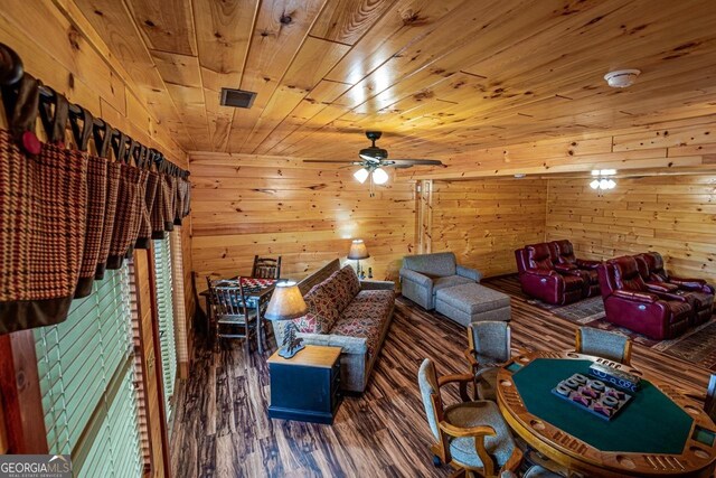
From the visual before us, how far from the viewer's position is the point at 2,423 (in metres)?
0.66

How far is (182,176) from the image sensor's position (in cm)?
260

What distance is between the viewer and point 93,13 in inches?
40.7

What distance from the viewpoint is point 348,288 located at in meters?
4.83

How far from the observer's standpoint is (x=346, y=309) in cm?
447

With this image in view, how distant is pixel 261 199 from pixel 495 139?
3.35 metres

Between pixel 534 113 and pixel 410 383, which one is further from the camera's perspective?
pixel 410 383

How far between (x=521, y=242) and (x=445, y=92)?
7.32 m

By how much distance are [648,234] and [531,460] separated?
6.36 metres

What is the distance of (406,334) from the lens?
188 inches

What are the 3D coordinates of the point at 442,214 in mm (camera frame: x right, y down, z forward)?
(1712, -499, 6789)

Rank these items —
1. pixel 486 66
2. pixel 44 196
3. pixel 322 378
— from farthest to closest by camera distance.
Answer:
1. pixel 322 378
2. pixel 486 66
3. pixel 44 196

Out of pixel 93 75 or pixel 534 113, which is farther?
pixel 534 113

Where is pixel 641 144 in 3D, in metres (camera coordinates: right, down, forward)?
(2.37, -0.78, 2.79)

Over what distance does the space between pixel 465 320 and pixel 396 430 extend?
240cm

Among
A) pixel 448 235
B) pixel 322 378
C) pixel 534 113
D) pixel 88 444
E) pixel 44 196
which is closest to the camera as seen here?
pixel 44 196

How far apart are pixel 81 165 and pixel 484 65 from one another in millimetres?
1472

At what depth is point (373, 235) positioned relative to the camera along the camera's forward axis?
6.08m

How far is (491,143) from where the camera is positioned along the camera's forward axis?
3.68 metres

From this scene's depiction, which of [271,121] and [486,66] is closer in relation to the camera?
[486,66]

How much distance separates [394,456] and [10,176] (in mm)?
2862

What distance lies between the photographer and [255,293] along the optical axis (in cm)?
412

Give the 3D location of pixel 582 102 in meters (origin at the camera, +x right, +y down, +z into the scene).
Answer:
(1.36, -0.83, 2.03)
